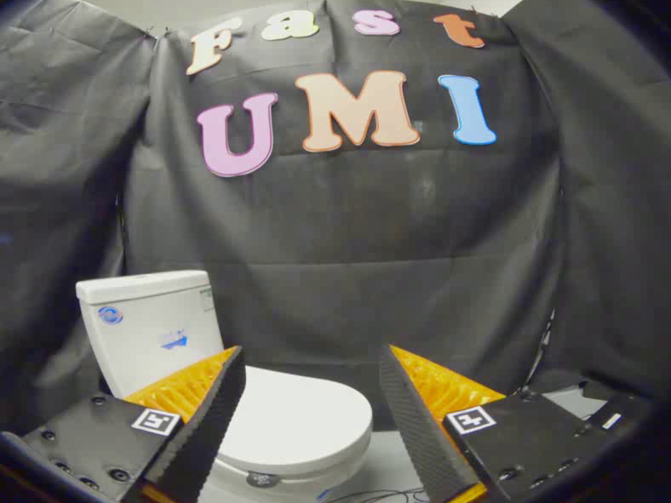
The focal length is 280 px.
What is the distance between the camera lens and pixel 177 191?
32.94 inches

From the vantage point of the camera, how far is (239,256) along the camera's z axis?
0.82 meters

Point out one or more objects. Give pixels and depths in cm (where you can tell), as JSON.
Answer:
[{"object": "lid", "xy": [292, 420]}, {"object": "toilet", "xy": [280, 478]}, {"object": "tank", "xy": [148, 325], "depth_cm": 48.0}]

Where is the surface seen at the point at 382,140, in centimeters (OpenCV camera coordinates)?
(14.0, -36.7, 73.9)

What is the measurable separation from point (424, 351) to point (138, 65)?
1.71 metres

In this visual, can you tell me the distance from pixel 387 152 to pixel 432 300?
20.41 inches

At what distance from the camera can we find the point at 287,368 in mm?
821

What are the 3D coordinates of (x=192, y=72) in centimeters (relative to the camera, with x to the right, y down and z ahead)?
(-55.3, -80.9, 77.1)

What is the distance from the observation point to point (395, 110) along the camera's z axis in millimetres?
719

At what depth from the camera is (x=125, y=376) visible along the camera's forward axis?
39.4 centimetres

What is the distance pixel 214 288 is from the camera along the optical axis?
0.83 meters

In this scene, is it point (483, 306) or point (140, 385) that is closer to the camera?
point (140, 385)

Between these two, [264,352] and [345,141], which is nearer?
[345,141]

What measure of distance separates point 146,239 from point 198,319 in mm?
467

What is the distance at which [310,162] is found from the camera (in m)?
0.78

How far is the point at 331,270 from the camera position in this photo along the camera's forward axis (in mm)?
808

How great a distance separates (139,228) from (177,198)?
20.1 centimetres
